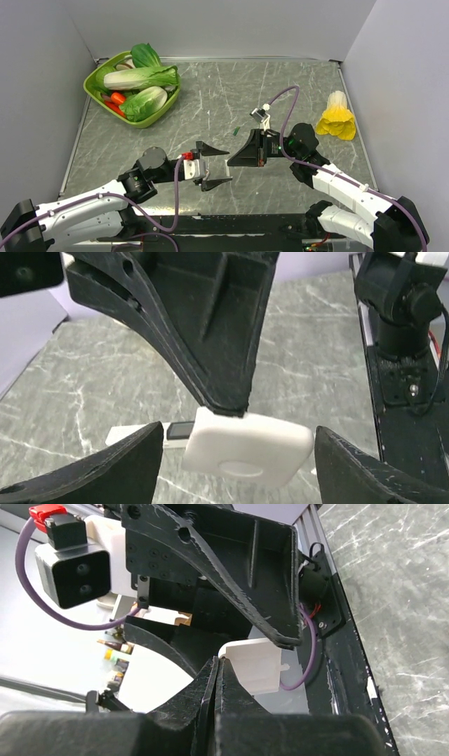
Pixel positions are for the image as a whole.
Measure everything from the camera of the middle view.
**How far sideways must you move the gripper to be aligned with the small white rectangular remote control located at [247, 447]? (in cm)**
The arm's lateral step to align the jaws with the small white rectangular remote control located at [247, 447] is 0.4 centimeters to the right.

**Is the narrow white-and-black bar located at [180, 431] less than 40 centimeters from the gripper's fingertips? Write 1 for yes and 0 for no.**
1

